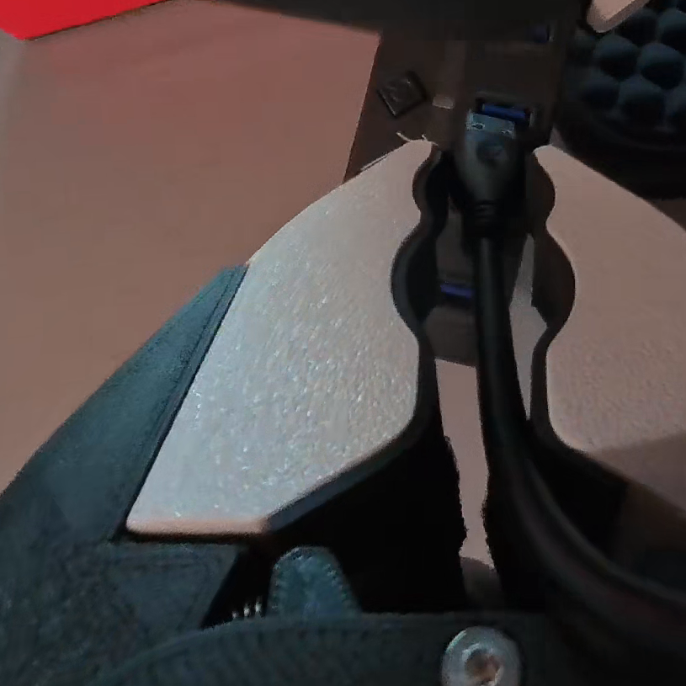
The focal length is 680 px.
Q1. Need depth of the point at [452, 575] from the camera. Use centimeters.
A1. 20.8 centimeters

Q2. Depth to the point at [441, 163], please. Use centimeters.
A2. 11.5 centimeters

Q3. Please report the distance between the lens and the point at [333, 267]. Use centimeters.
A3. 9.7 centimeters

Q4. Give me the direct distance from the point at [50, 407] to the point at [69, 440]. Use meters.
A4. 0.229 meters

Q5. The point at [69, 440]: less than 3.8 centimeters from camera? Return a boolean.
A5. false

